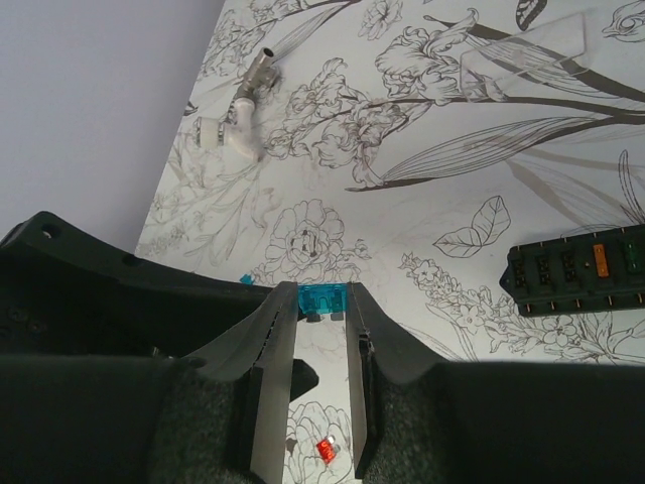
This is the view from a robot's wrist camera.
Comparing the spot at <525, 274> with the spot at <492, 54>, the object at greater depth is the spot at <492, 54>.
The picture puts the spot at <429, 186> at a depth of 14.1 inches.
From the camera's viewpoint, the farther of the spot at <528, 310> and the spot at <232, 66> is the spot at <232, 66>.
The straight-line distance between the spot at <232, 66> and the spot at <492, 54> is 16.0 inches.
The camera is separated from the spot at <414, 154> by 14.8 inches.
The distance from the camera to the spot at <543, 301> is 10.4 inches.
As the crow flies, the spot at <414, 154> to the spot at <528, 310> is 6.9 inches.
